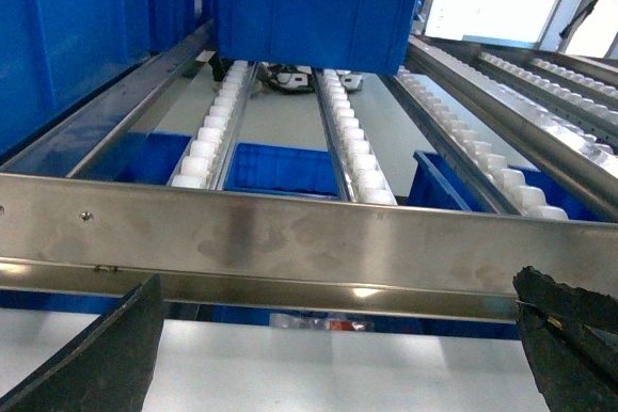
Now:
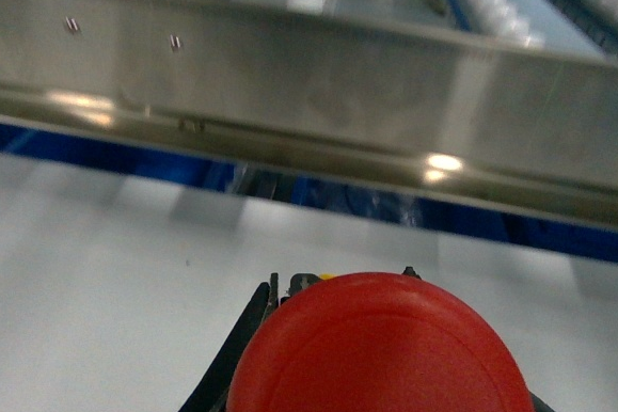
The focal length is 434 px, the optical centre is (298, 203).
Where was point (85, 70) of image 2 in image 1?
[7, 239]
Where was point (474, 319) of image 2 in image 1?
on the gripper
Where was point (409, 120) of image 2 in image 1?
[278, 256]
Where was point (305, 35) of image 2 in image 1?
[189, 205]
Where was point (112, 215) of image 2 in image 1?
[32, 352]
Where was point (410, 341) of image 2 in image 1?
on the gripper
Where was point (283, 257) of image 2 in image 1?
[196, 372]
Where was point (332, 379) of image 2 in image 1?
moved
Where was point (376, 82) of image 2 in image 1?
[248, 233]
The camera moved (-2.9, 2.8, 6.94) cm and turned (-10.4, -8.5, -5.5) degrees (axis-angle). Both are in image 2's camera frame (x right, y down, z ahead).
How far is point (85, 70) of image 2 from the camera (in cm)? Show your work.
In image 1: (7, 239)
Lens distortion: small
With the camera's turn undone = (7, 239) rotated by (10.4, 8.5, 5.5) degrees = (93, 137)
Parallax in y = 137 - 70 = 67 px
Pixels from centre = 137 - 203 = -66 px
Depth = (focal length · move down - pixels from centre · move ahead) / parallax = (434 · 2.8 - (-66) · 6.94) / 67 = (1215.2 - (-458.04)) / 67 = 1673.24 / 67 = 25.0 cm
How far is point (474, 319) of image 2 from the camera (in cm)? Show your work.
In image 1: it moves with the camera, so can't triangulate
Depth ≈ 6.3 cm
